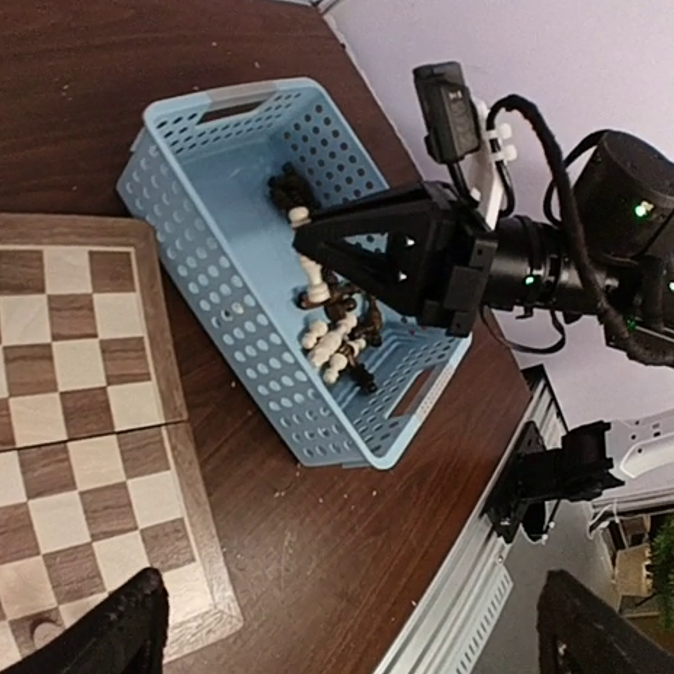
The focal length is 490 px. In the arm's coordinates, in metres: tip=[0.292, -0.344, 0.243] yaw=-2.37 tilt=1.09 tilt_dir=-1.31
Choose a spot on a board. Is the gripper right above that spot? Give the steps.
Board: pixel (35, 468)
Spot straight below the gripper: (99, 564)
Offset right in the picture ≈ -0.044 m
Offset up in the picture ≈ 0.046 m
Picture right, in the arm's axes = (cos(yaw), sin(yaw)) = (cos(-2.37), sin(-2.37)) = (-0.717, -0.697)
Picture up, in the arm's axes = (-sin(yaw), cos(yaw)) = (0.697, -0.717)
Move = offset right · picture right + offset up · picture up = -0.044 · (-0.717, -0.697) + 0.046 · (0.697, -0.717) = (0.064, -0.002) m
Target = tip + move = (0.292, -0.344) + (0.064, -0.002) = (0.356, -0.346) m
Distance to move = √(0.064² + (-0.002)²) = 0.064 m
Lined up (within 0.02 m)? 0.064 ≥ 0.02, so no
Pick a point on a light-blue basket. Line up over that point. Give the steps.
Light-blue basket: pixel (209, 148)
Spot straight below the gripper: (99, 564)
Offset right in the picture ≈ 0.022 m
Offset up in the picture ≈ 0.338 m
Picture right, in the arm's axes = (cos(yaw), sin(yaw)) = (cos(-2.37), sin(-2.37)) = (-0.717, -0.697)
Picture up, in the arm's axes = (-sin(yaw), cos(yaw)) = (0.697, -0.717)
Move = offset right · picture right + offset up · picture up = 0.022 · (-0.717, -0.697) + 0.338 · (0.697, -0.717) = (0.220, -0.258) m
Target = tip + move = (0.292, -0.344) + (0.220, -0.258) = (0.512, -0.602) m
Distance to move = √(0.220² + (-0.258)²) = 0.339 m
Already lined up (within 0.02 m)? 0.339 ≥ 0.02, so no
